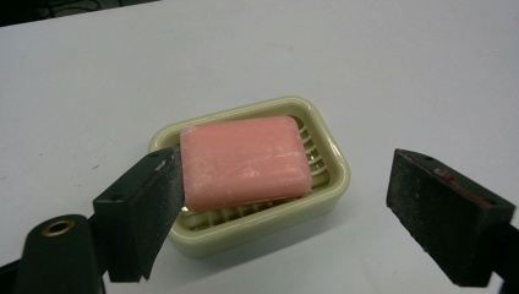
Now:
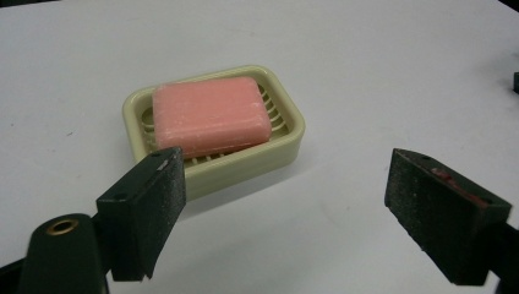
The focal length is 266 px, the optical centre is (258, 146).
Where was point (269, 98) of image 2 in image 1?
[309, 136]
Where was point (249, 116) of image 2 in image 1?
[287, 169]
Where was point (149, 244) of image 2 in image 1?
on the gripper
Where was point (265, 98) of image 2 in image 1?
[303, 136]
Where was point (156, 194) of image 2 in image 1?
on the gripper
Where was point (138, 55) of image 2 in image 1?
[168, 75]
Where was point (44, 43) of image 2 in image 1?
[75, 61]
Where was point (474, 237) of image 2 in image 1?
on the gripper
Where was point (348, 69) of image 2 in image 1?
[399, 93]
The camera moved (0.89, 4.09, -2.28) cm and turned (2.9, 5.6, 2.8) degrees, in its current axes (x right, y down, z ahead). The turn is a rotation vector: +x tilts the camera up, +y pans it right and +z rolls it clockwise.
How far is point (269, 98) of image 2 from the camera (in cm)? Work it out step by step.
Same point in image 1: (309, 136)
Lens distortion: small
Corrected for the turn = (309, 136) rotated by (-2.9, -5.6, -2.8) degrees = (282, 148)
Parallax in y = 148 - 98 = 50 px
Pixels from centre = 148 - 146 = 2 px
Depth = (focal length × move down - pixels from centre × move ahead) / parallax = (266 × 4.09 - 2 × (-2.28)) / 50 = (1087.94 - (-4.56)) / 50 = 1092.5 / 50 = 21.9 cm
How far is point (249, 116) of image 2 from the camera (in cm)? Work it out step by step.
Same point in image 1: (287, 169)
Lens distortion: small
Corrected for the turn = (287, 169) rotated by (-2.9, -5.6, -2.8) degrees = (262, 182)
Parallax in y = 182 - 116 = 66 px
Pixels from centre = 182 - 146 = 36 px
Depth = (focal length × move down - pixels from centre × move ahead) / parallax = (266 × 4.09 - 36 × (-2.28)) / 66 = (1087.94 - (-82.08)) / 66 = 1170.02 / 66 = 17.7 cm
